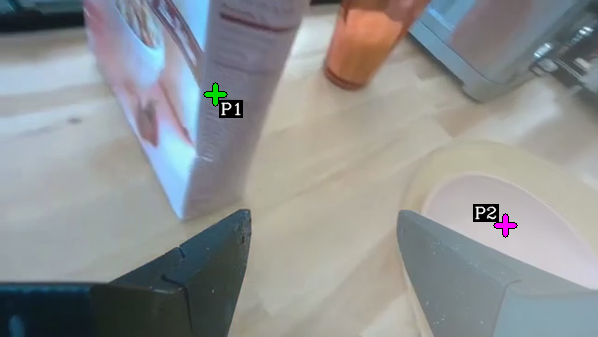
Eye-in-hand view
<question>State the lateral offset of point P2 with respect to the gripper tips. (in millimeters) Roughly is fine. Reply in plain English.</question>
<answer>Laterally, point P2 lies away from the gripper tips by 196 millimeters right.</answer>
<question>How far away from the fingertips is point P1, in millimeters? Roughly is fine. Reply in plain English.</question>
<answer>Straight-line range from the fingertips to point P1: 73 millimeters.</answer>
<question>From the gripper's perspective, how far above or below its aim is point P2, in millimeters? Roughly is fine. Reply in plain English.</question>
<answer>The up/down move of the end effector in its own frame that lines it up with point P2 is 99 millimeters down.</answer>
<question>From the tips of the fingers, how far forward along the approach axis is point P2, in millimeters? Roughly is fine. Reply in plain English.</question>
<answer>Along the gripper's pointing direction, point P2 lies ahead of the fingertips by 171 millimeters.</answer>
